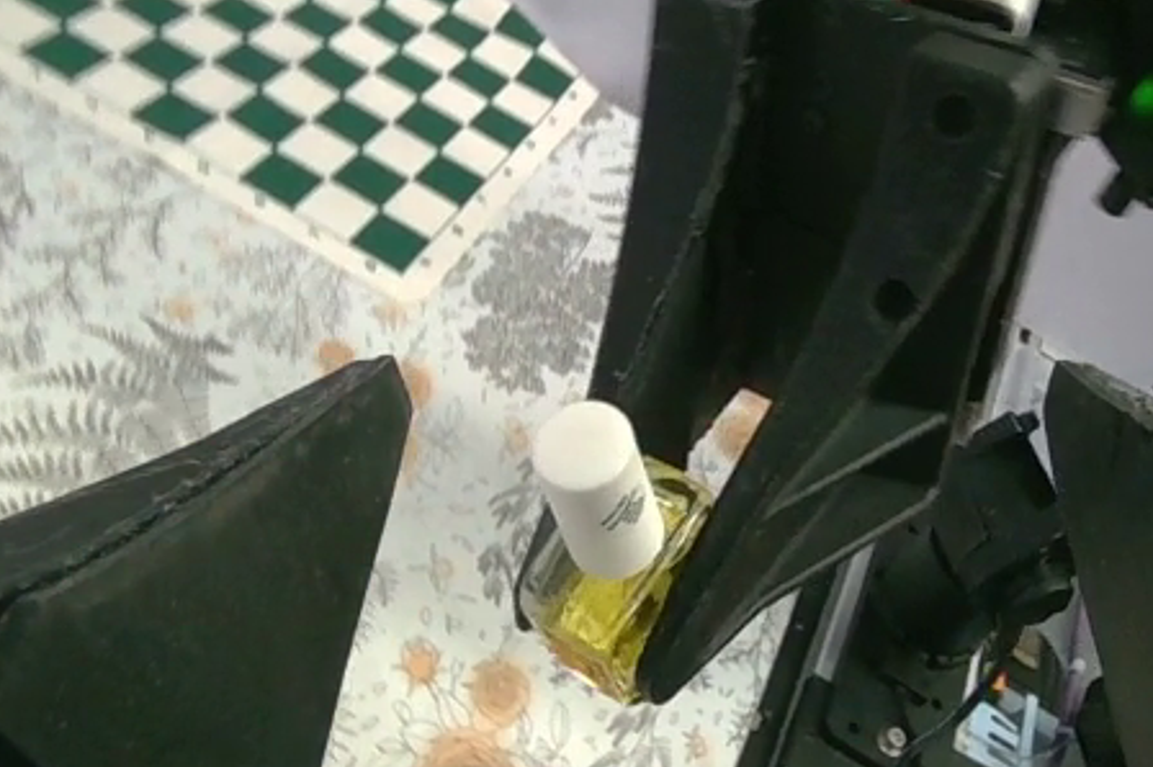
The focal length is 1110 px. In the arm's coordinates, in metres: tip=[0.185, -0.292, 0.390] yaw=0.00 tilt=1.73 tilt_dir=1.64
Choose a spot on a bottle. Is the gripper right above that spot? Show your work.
Bottle: at (631, 505)
Where the gripper would land: (623, 525)
Offset right in the image ≈ 0.000 m
Offset up in the image ≈ 0.003 m
Image right, in the arm's axes = (cos(yaw), sin(yaw)) = (cos(0.00), sin(0.00)) = (1.000, 0.000)
Image up, in the arm's axes = (-sin(yaw), cos(yaw)) = (0.000, 1.000)
Move = offset right × image right + offset up × image up = 0.000 × (1.000, 0.000) + 0.003 × (0.000, 1.000) = (0.000, 0.003) m
Target = tip + move = (0.185, -0.292) + (0.000, 0.003) = (0.185, -0.289) m
Length of the move = √(0.000² + 0.003²) = 0.003 m
Lined up (within 0.02 m)? 0.003 < 0.02, so yes
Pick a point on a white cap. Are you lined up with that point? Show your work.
White cap: at (585, 454)
Where the gripper would land: (623, 525)
Offset right in the image ≈ -0.010 m
Offset up in the image ≈ 0.003 m
Image right, in the arm's axes = (cos(yaw), sin(yaw)) = (cos(0.00), sin(0.00)) = (1.000, 0.000)
Image up, in the arm's axes = (-sin(yaw), cos(yaw)) = (0.000, 1.000)
Move = offset right × image right + offset up × image up = -0.010 × (1.000, 0.000) + 0.003 × (0.000, 1.000) = (-0.010, 0.003) m
Target = tip + move = (0.185, -0.292) + (-0.010, 0.003) = (0.175, -0.289) m
Length of the move = √((-0.010)² + 0.003²) = 0.010 m
Lined up (within 0.02 m)? 0.010 < 0.02, so yes
